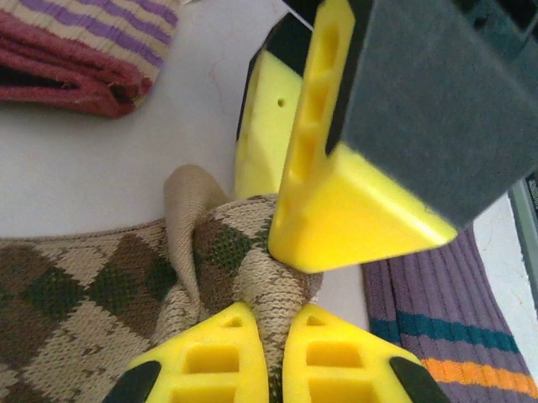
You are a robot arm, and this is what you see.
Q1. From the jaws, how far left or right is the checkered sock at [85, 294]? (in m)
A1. Left: 0.054 meters

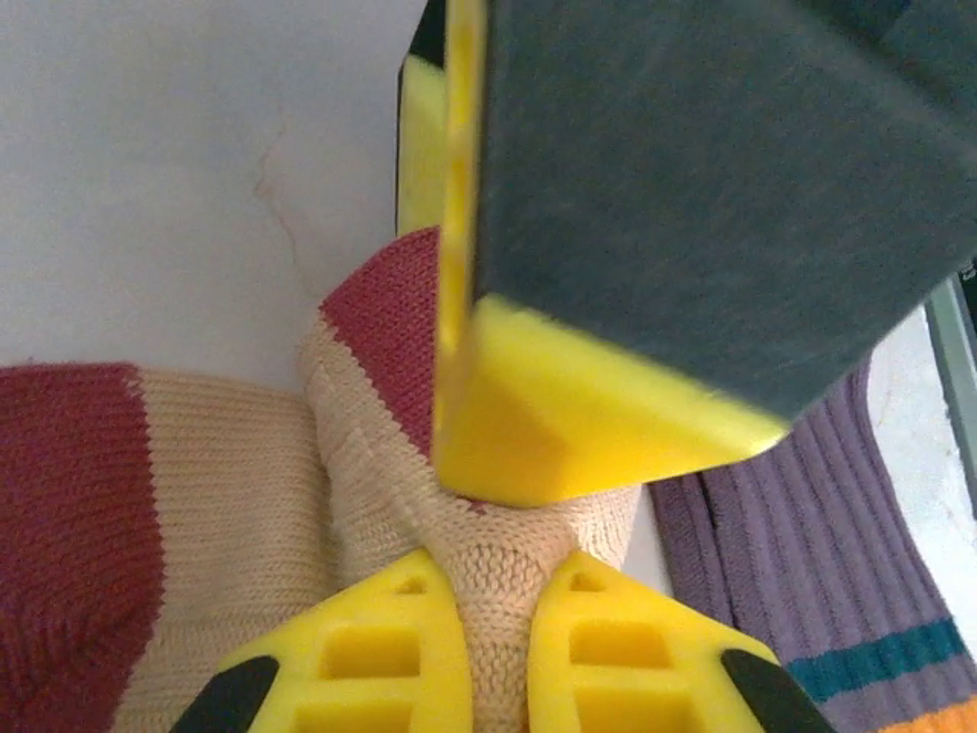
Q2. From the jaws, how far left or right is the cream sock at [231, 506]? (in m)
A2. Left: 0.045 meters

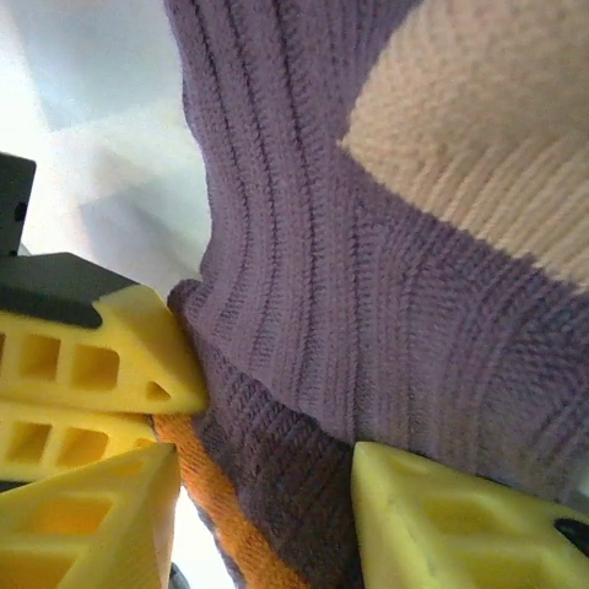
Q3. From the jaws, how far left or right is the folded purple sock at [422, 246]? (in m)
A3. Right: 0.021 meters

